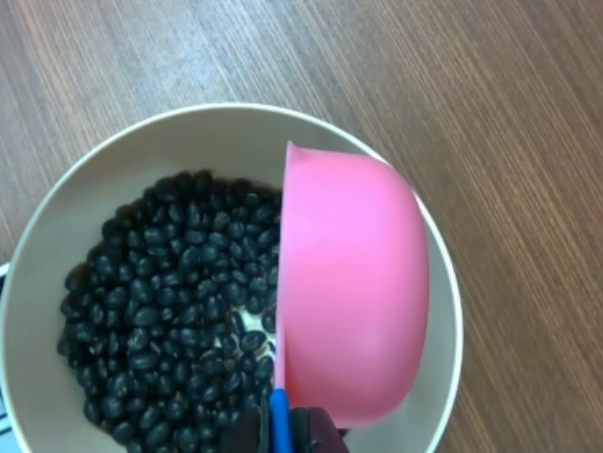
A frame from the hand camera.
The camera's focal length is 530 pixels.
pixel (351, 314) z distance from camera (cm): 12
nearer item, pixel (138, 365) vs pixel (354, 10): pixel (138, 365)
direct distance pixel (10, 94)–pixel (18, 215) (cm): 8
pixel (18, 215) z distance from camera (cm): 30
